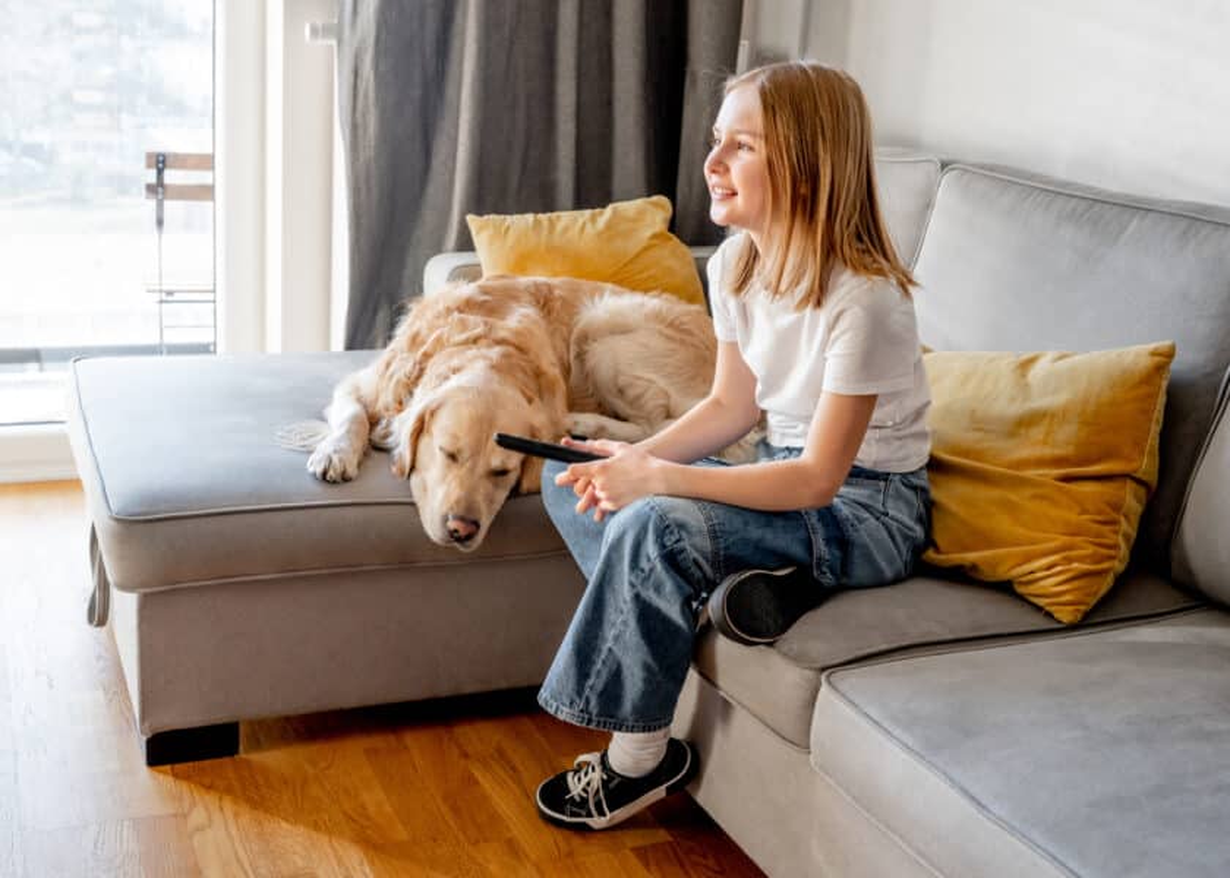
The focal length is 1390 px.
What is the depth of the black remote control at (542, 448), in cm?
192.2
